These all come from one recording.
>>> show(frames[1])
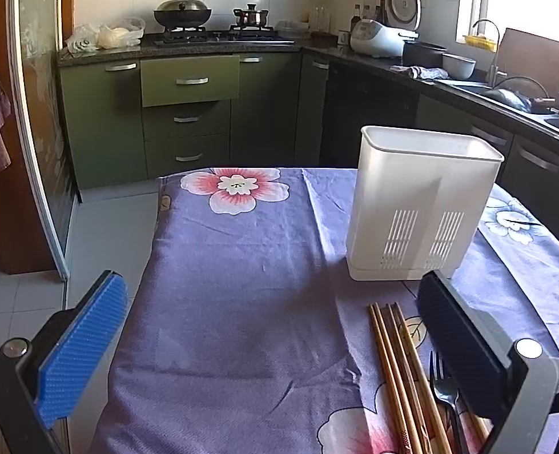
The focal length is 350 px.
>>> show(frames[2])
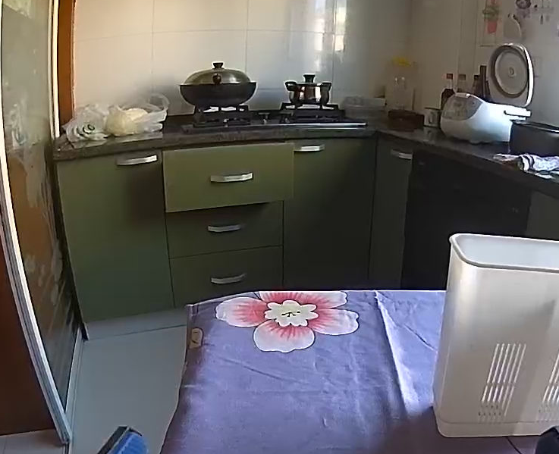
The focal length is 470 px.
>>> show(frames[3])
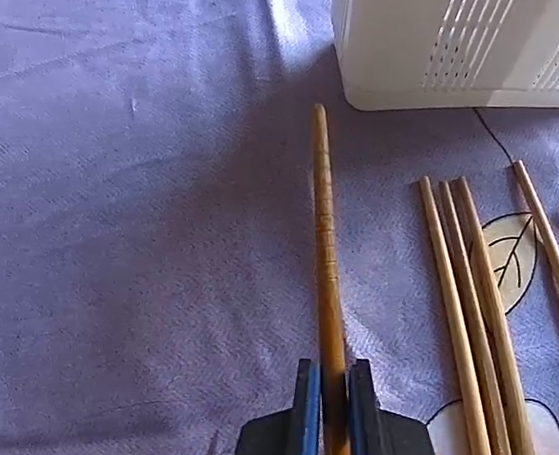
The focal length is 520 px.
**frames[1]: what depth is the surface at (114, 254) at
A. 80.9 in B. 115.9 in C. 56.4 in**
C. 56.4 in

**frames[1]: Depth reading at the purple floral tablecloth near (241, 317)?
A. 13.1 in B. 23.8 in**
A. 13.1 in

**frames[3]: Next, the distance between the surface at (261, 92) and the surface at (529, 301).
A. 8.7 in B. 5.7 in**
B. 5.7 in

